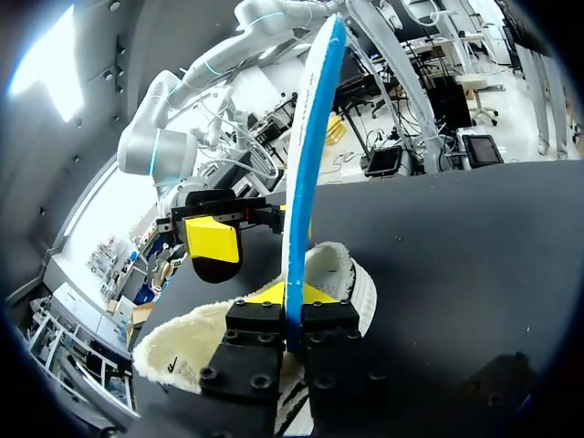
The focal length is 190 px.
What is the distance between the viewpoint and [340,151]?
2270 millimetres

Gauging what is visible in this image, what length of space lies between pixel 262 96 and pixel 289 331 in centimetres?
647.0

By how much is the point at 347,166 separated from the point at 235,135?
1.222 meters

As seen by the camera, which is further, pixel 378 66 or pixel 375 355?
pixel 378 66

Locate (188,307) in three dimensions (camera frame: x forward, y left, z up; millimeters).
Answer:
(321, 217, -193)

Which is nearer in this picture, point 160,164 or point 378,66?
point 160,164

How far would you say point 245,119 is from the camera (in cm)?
162.4

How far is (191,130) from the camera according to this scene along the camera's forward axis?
1.137 metres

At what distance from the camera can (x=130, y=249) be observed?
123.02 inches

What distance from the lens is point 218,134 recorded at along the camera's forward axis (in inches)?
50.11

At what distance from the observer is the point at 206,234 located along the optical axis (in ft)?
0.405

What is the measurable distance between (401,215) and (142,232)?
4.663 metres

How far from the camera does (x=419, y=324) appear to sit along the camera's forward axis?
0.106 m

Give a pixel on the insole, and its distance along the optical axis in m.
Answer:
[310,155], 0.067 m

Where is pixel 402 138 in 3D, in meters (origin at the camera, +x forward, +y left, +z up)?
(0.929, -0.633, 0.443)

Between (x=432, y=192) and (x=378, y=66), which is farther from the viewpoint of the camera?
(x=378, y=66)

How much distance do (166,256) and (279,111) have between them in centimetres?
561.1

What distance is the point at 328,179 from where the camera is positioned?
78.01 inches

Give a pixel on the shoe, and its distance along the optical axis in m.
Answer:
(351, 284), 0.122 m
